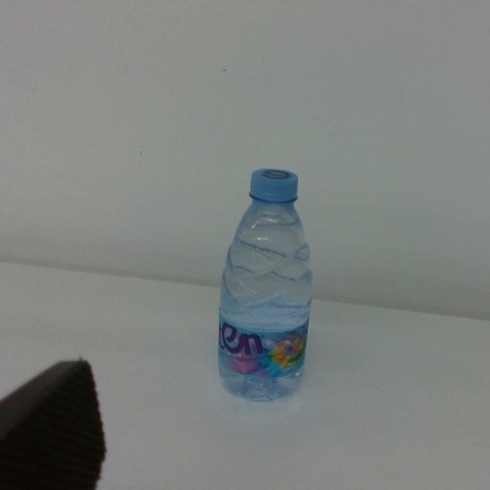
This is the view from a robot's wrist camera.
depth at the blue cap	39.5cm.
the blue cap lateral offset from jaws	3.4cm left.
